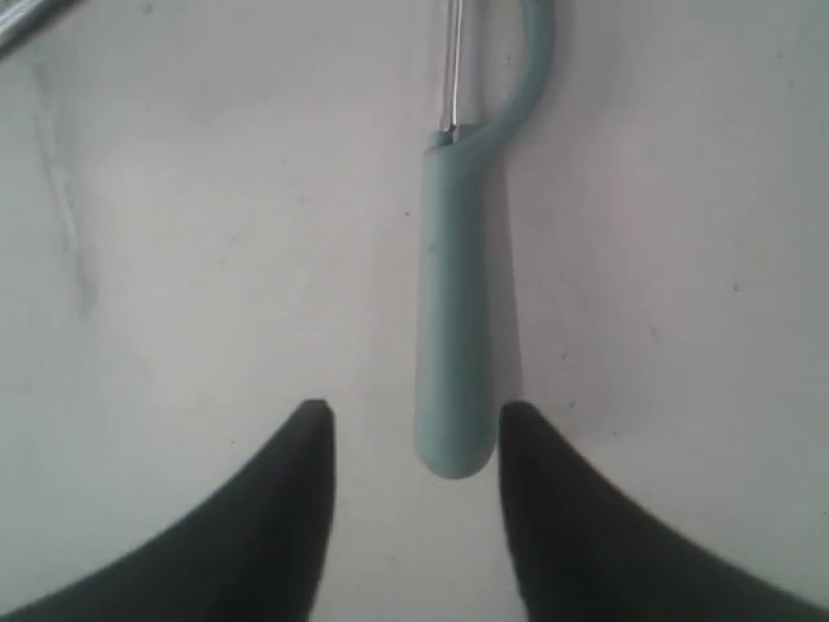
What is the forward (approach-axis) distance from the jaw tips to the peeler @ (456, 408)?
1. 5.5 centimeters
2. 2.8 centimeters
1.
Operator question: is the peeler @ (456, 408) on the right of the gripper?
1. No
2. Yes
2.
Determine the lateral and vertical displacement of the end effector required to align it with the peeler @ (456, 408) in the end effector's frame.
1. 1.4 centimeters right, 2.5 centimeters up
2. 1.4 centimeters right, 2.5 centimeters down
2.
